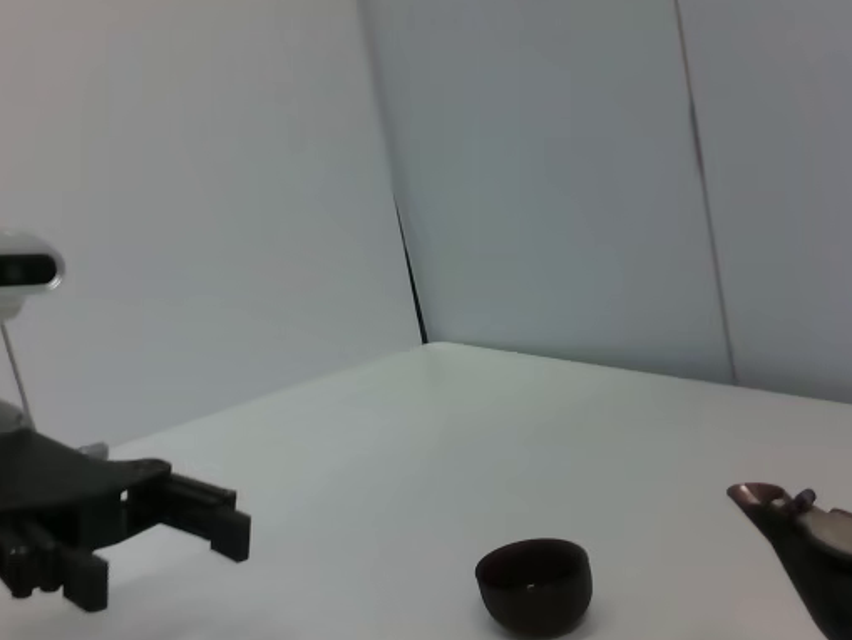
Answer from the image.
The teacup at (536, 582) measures 4.9 cm across.
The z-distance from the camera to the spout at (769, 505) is 29.9 cm.
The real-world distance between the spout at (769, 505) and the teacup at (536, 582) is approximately 19.0 cm.
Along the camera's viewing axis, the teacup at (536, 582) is 47.3 cm out.
